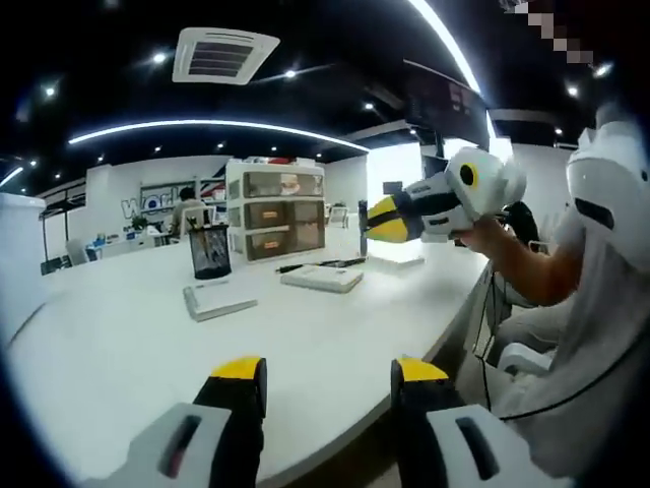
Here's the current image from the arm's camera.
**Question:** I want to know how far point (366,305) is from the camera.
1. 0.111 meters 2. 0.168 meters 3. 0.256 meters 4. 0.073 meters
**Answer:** 3

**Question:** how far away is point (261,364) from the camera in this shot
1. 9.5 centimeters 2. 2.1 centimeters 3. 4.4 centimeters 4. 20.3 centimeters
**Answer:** 1

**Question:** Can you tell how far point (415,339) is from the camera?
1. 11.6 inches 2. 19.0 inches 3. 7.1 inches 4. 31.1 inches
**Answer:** 3

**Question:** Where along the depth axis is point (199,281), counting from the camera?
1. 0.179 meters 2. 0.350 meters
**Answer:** 2

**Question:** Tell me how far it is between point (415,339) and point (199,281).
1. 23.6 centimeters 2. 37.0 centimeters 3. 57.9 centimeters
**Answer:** 2

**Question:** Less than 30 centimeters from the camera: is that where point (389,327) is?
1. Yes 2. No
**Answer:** 1

